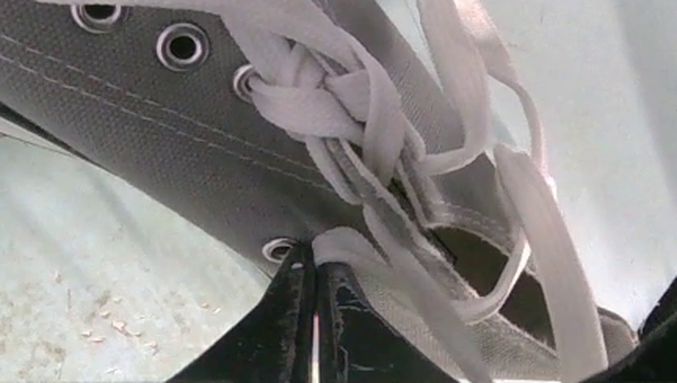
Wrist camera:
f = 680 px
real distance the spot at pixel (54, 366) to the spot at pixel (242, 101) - 9 cm
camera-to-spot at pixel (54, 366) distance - 16 cm
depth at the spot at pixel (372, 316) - 10 cm
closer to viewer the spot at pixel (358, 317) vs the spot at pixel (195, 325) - The spot at pixel (358, 317)
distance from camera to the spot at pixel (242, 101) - 12 cm
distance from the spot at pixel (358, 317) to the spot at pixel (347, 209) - 4 cm
